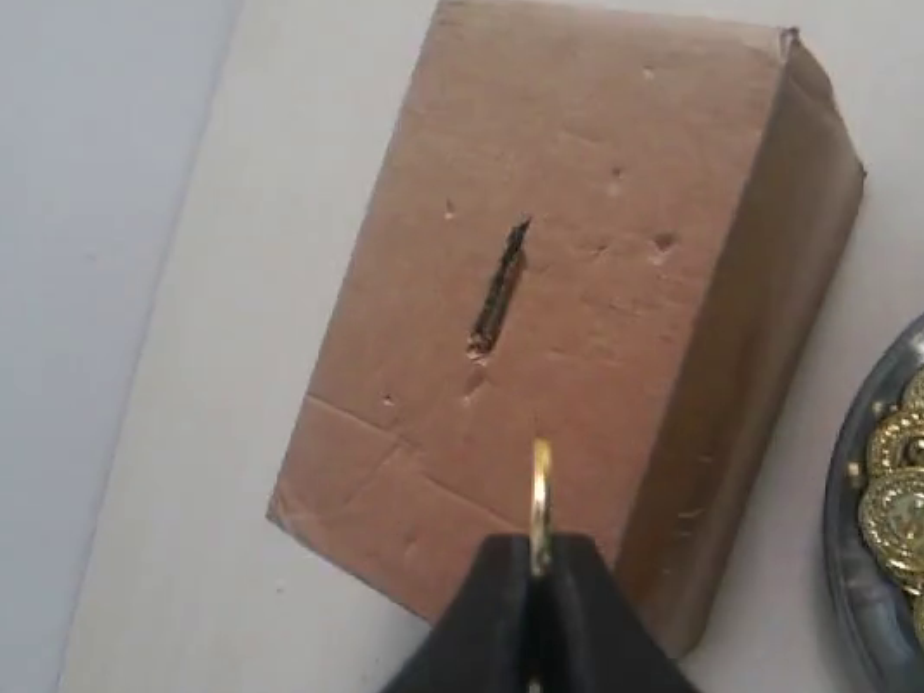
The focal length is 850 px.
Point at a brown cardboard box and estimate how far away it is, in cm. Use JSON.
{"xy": [675, 156], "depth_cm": 24.6}
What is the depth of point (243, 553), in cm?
46.4
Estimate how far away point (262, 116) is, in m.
0.520
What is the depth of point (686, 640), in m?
0.309
